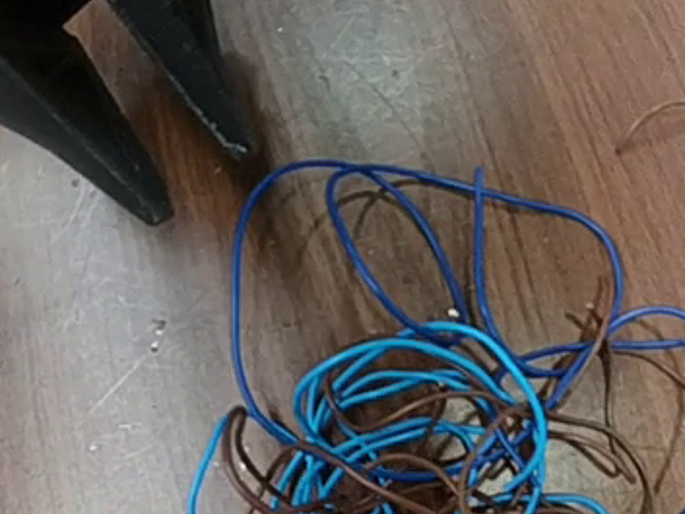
pixel x=476, y=350 camera depth:
7.1 in
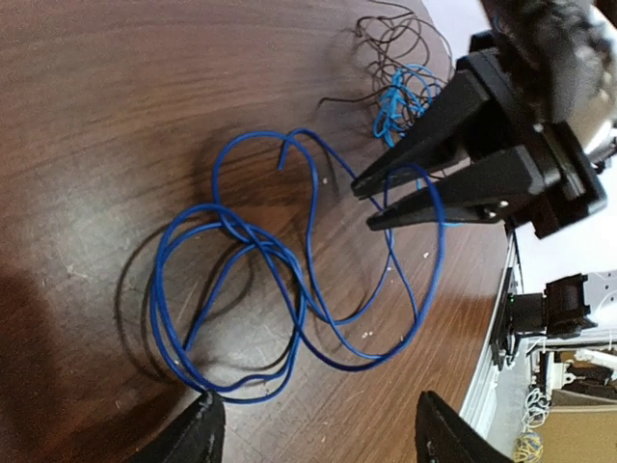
pixel x=353, y=414 camera depth:
6.5 in
